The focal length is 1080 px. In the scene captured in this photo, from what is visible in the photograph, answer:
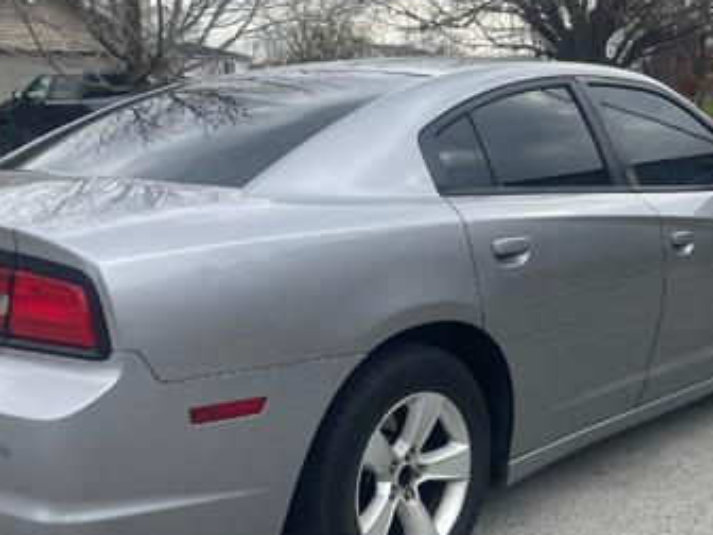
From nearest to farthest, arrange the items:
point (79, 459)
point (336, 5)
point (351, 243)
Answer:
1. point (79, 459)
2. point (351, 243)
3. point (336, 5)

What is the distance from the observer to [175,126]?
356 cm

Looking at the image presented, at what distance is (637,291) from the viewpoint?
3765mm

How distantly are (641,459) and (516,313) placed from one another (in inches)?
51.4

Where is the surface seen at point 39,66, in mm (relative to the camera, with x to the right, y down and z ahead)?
(-7112, -4480, 24594)

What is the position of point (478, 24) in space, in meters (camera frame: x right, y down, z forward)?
(2.06, -4.09, 18.58)

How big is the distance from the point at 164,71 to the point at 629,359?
402 inches

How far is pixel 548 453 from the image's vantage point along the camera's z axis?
3.55m

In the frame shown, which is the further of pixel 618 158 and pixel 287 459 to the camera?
pixel 618 158

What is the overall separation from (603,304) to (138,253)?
5.72ft

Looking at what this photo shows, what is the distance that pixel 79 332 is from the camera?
94.7 inches

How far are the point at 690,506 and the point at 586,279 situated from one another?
0.92m

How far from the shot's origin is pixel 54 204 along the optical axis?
278 centimetres

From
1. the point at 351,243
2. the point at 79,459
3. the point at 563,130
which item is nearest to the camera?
the point at 79,459

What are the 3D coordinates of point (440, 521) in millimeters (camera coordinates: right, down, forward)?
(245, 742, 3137)

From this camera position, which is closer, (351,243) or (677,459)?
(351,243)

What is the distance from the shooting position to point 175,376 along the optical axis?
2440 millimetres

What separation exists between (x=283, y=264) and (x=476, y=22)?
16485mm

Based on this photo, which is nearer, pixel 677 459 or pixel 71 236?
pixel 71 236

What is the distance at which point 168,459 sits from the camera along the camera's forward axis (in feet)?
8.11

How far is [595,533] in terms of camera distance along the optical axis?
11.5 feet

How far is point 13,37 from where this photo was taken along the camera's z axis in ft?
75.1

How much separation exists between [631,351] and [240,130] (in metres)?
1.56
